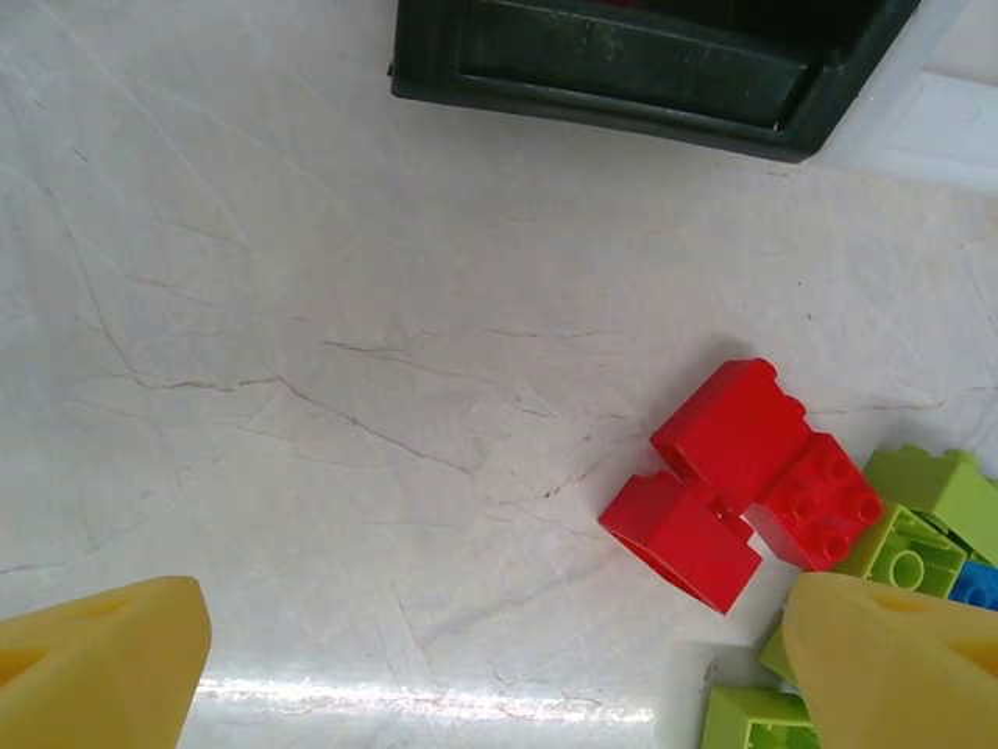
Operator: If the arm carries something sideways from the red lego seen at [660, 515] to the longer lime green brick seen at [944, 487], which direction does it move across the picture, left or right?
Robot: right
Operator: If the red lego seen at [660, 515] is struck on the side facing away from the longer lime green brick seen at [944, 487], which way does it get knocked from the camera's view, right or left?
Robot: right
